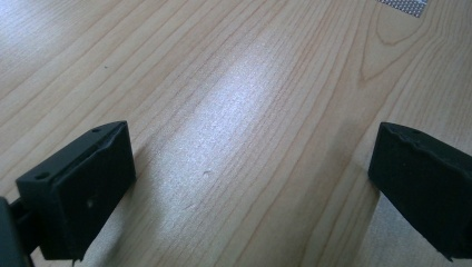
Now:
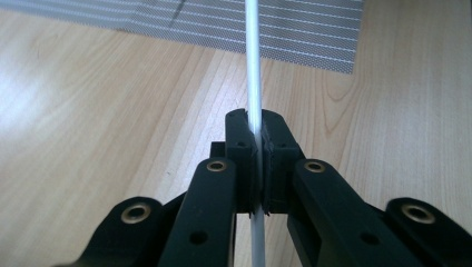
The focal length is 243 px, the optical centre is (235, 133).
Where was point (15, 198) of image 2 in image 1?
out of view
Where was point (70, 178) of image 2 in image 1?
out of view
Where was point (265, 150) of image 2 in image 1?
on the gripper
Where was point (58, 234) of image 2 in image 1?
out of view
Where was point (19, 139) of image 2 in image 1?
out of view
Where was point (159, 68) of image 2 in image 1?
out of view
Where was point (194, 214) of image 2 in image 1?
on the gripper
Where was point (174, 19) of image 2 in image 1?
out of view
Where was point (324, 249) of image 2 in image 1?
on the gripper
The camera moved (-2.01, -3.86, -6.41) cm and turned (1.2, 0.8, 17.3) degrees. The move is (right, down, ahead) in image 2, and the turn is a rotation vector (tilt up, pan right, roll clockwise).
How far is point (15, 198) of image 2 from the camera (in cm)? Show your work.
Same point in image 1: out of view, so can't triangulate
Depth by eye: about 18.1 cm
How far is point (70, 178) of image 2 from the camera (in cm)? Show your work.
Same point in image 1: out of view, so can't triangulate
Depth by eye: about 18.4 cm
